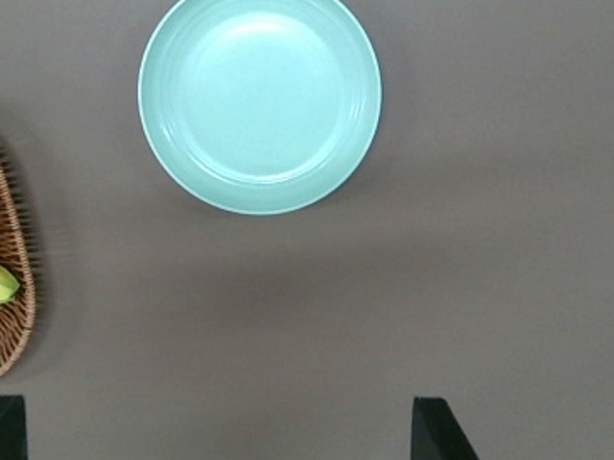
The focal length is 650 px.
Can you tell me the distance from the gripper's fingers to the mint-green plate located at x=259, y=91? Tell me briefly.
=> I'd put it at 40.3 centimeters.
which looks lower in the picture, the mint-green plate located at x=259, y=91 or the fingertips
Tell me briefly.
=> The fingertips are lower in the picture.
